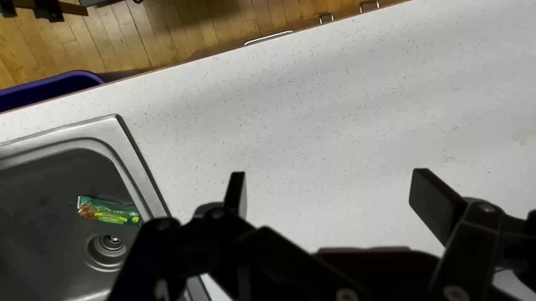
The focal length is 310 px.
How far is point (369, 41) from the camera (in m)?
0.473
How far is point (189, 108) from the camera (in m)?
0.477
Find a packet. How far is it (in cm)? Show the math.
Position in the image: (110, 211)
Opposite edges: (107, 222), (111, 201)
Size in the image = √((111 - 107)² + (222 - 201)²) = 21 px
True size ≈ 4.5 cm
Depth = focal length · true size / size in the image = 310 · 4.5 / 21 = 66.4 cm
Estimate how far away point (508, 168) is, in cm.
60.1
